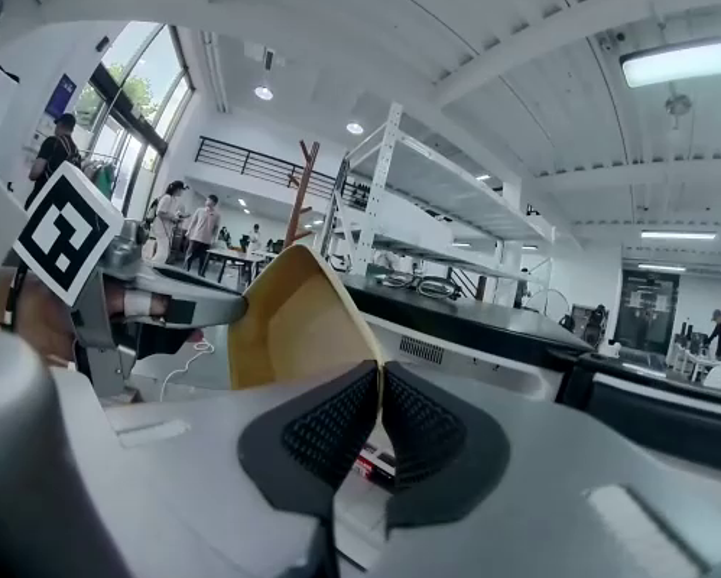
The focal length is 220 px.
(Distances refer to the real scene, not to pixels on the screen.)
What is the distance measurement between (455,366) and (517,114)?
2302mm

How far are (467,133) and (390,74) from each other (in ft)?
2.959

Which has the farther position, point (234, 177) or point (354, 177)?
point (234, 177)

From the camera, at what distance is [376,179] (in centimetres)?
78.7

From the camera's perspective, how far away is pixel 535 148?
1622 mm

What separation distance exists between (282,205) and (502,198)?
626.5 centimetres

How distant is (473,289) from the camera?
493.9 cm

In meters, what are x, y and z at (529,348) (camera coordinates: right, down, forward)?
(0.123, 0.049, 0.133)

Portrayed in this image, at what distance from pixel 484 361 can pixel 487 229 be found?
1.975 metres

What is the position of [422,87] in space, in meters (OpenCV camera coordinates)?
(0.477, -1.656, 1.298)

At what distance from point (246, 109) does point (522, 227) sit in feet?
24.376

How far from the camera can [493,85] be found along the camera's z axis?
1098 millimetres

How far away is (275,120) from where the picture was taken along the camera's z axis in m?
5.208

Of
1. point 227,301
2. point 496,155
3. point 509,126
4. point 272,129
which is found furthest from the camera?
point 272,129

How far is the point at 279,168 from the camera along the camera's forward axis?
5.825 meters

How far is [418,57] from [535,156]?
179.1 cm

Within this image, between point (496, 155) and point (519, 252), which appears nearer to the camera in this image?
point (496, 155)

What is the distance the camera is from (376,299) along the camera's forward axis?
0.219 m

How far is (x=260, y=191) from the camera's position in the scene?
5816 mm

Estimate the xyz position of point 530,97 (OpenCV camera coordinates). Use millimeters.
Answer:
(1373, -1539, 1040)

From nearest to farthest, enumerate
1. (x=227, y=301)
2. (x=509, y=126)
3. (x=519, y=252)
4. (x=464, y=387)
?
(x=464, y=387) → (x=227, y=301) → (x=509, y=126) → (x=519, y=252)

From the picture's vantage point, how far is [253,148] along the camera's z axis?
5.403 metres

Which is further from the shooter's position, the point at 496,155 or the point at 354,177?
the point at 496,155
